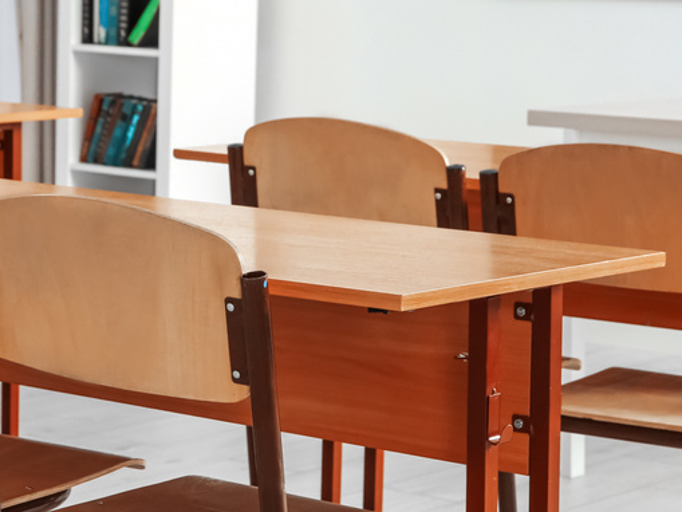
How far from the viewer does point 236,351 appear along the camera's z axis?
5.23 feet

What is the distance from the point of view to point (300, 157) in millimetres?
2594

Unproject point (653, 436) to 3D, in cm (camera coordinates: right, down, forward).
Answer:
(40, 23, 235)

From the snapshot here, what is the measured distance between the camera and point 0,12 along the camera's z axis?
585cm

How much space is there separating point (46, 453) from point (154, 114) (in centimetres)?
375

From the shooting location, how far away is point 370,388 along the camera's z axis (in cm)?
196

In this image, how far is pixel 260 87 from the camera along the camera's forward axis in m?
6.08

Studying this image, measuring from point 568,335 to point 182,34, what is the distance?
7.90 feet

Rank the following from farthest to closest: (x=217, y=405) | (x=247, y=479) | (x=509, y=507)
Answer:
(x=247, y=479) → (x=509, y=507) → (x=217, y=405)

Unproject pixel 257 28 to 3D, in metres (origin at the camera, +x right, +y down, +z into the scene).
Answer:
(-0.28, -0.77, 6.05)

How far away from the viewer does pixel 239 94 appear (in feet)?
19.4

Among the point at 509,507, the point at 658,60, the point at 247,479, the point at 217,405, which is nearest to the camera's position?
the point at 217,405

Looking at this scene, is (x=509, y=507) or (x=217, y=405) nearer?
(x=217, y=405)

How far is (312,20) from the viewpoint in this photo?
19.4 feet

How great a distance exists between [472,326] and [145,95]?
4307 millimetres

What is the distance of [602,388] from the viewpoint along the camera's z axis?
258 cm

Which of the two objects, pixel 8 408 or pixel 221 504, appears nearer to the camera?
pixel 221 504

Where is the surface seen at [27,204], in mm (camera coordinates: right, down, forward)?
(-295, -48, 1675)

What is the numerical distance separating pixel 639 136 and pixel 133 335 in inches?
84.6

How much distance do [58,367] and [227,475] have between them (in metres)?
1.97

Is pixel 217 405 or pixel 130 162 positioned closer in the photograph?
pixel 217 405

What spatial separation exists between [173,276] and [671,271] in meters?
0.93

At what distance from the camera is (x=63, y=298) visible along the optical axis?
1685 millimetres
